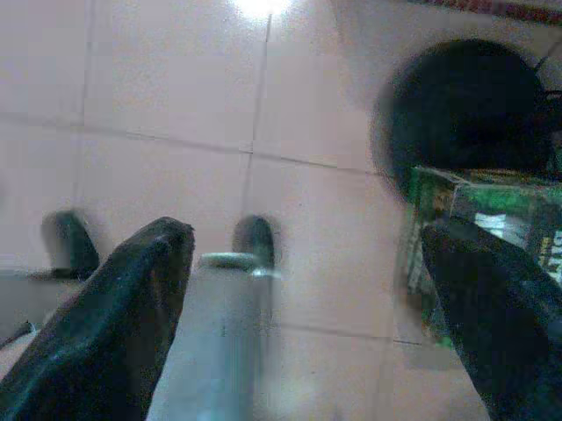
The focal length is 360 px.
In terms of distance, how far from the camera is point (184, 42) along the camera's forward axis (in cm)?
58.2

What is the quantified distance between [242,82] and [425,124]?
315mm

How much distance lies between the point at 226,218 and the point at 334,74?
1.002 ft

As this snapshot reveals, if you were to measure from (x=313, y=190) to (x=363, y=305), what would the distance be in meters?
0.229

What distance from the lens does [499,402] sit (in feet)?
0.229

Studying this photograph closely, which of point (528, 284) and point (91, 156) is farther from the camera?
point (91, 156)

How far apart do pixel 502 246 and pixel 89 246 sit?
0.649m

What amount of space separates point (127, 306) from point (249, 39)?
0.599m

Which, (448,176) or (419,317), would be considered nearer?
(448,176)

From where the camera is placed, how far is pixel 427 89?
1.925 ft

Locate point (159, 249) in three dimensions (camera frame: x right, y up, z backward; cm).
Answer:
(-2.6, -0.9, -7.6)

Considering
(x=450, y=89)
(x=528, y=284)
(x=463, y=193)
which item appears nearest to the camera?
(x=528, y=284)

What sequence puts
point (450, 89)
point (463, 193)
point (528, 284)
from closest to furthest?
point (528, 284)
point (463, 193)
point (450, 89)

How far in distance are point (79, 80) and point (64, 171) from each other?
6.10 inches

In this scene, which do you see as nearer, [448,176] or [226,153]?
[448,176]

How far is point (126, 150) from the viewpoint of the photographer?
1.962 feet

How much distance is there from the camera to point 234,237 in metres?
0.622

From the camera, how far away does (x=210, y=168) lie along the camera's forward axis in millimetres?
606

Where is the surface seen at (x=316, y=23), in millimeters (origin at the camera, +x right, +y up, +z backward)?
(59, 301, -579)

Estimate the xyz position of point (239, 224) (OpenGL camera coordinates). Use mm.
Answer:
(-73, -31, -619)

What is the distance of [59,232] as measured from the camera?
602 mm

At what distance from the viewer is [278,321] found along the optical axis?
0.642 meters

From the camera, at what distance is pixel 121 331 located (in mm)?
60
